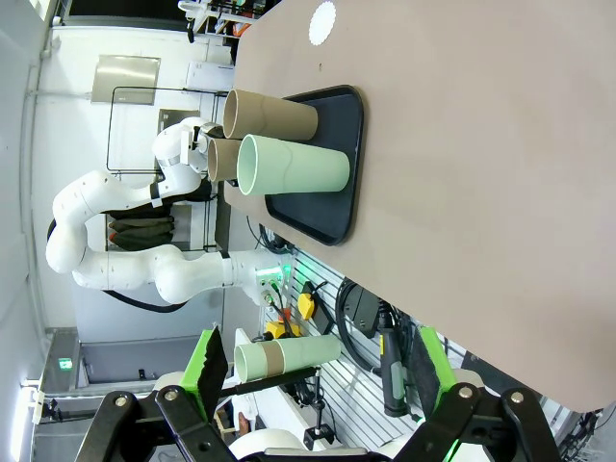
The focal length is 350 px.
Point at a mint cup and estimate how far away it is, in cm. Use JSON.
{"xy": [274, 166], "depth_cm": 46.0}
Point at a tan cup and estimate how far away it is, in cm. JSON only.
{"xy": [251, 113], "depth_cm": 54.1}
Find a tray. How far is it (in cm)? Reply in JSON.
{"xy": [321, 216], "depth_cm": 61.1}
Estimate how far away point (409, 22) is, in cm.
39.8
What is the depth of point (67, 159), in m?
3.414
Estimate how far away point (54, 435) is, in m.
2.315
